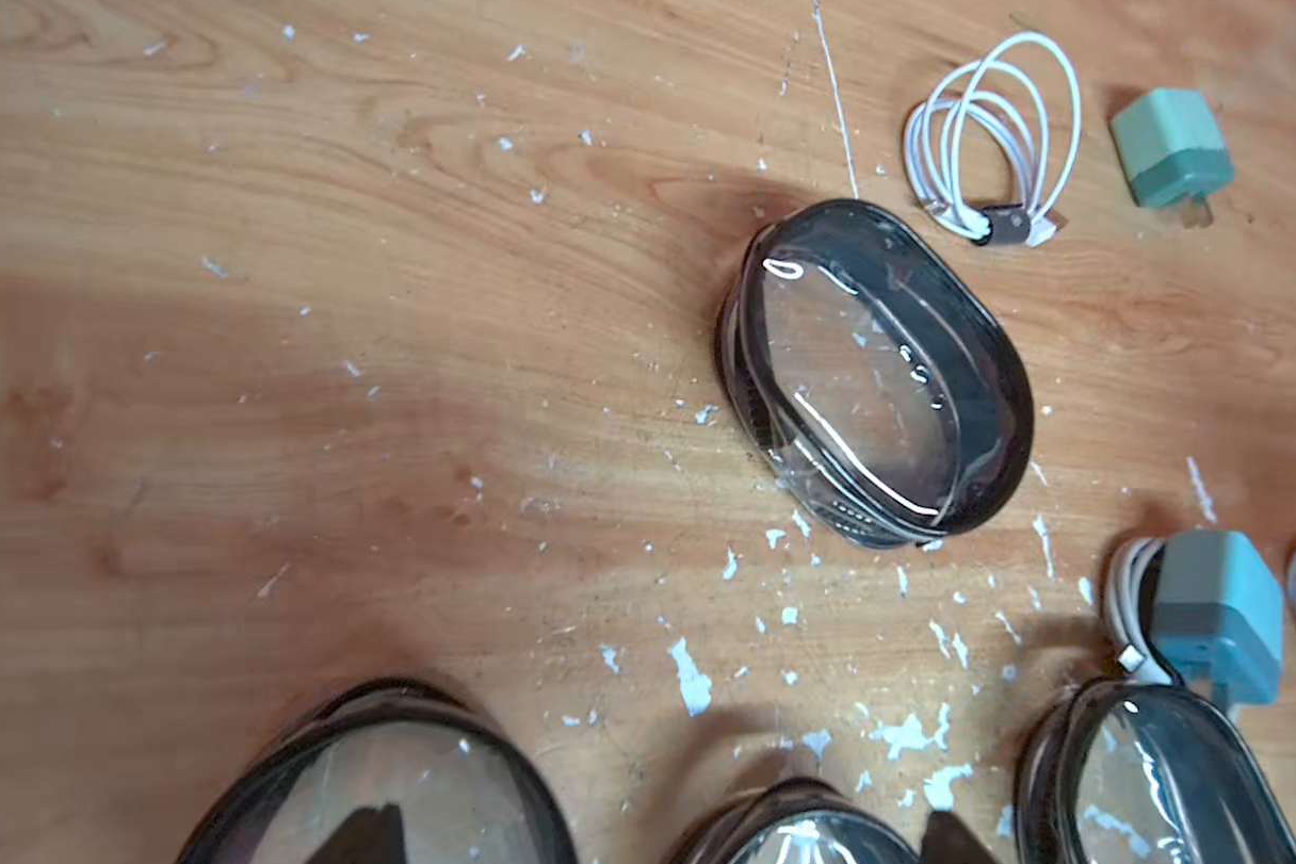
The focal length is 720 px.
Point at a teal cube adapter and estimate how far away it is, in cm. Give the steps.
Position in the image: (1177, 166)
Endpoints: (1149, 92), (1190, 198)
Span in the image = √((1190 - 1149)² + (198 - 92)²) = 114 px
Real span ≈ 5.0 cm
Depth = focal length × real span / span in the image = 720 × 5.0 / 114 = 31.6 cm
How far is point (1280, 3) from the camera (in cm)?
45.9
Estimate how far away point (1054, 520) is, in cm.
27.2
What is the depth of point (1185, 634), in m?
0.250
